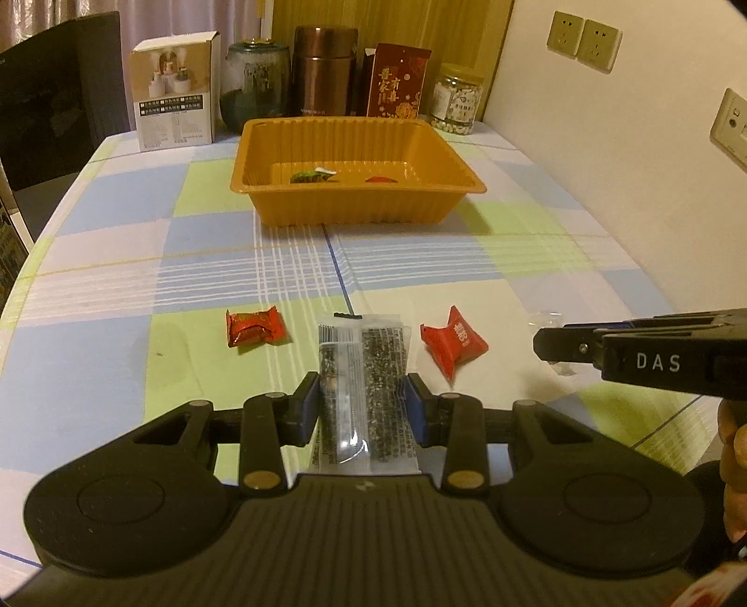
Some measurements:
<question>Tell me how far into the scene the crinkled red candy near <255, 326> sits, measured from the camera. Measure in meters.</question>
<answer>Looks like 0.260 meters.</answer>
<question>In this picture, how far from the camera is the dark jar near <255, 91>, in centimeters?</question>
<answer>The camera is 48.0 centimeters from the dark jar near <255, 91>.</answer>
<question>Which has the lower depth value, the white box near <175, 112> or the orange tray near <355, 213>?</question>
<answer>It's the orange tray.</answer>
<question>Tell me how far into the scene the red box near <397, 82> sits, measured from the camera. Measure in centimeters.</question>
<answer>55.1 centimeters, roughly.</answer>
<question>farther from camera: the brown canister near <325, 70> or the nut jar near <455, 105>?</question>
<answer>It would be the nut jar.</answer>
